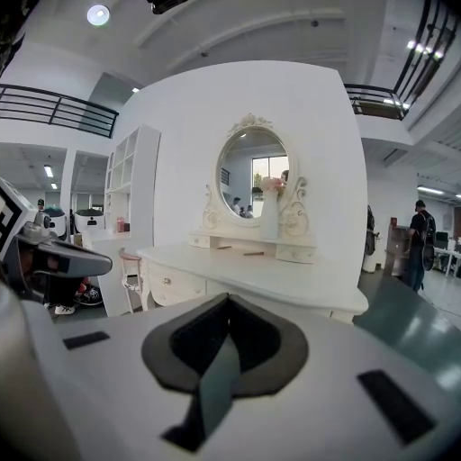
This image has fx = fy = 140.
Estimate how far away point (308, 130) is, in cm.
59.9
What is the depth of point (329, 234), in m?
0.602
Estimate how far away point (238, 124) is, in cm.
74.2
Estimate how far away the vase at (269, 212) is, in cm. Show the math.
Physical size ≈ 22.9 cm
Edges: (269, 191), (269, 239)
Apparent size = 239 - 191 = 48 px
Depth = focal length * physical size / apparent size = 140 * 22.9 / 48 = 66.8 cm
